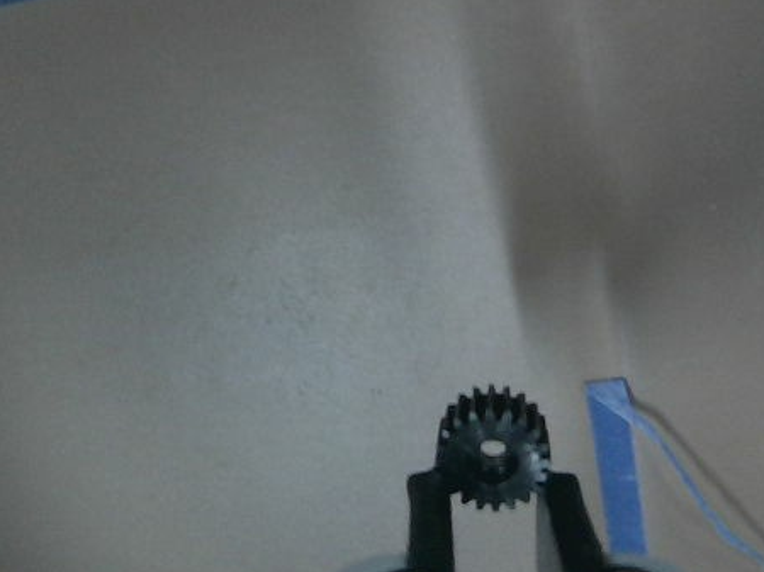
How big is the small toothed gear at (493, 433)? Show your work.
True size: about 2.4 cm
Opposite edges: (493, 387), (493, 508)
Apparent size = 508 - 387 = 121 px
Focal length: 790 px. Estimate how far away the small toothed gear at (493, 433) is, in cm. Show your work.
Distance from the camera = focal length * true size / apparent size = 790 * 2.4 / 121 = 15.7 cm
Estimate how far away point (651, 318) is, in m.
0.197
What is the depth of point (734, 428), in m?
0.204
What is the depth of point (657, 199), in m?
0.187
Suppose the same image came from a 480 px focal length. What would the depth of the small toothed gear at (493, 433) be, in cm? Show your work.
Distance from the camera = focal length * true size / apparent size = 480 * 2.4 / 121 = 9.5 cm
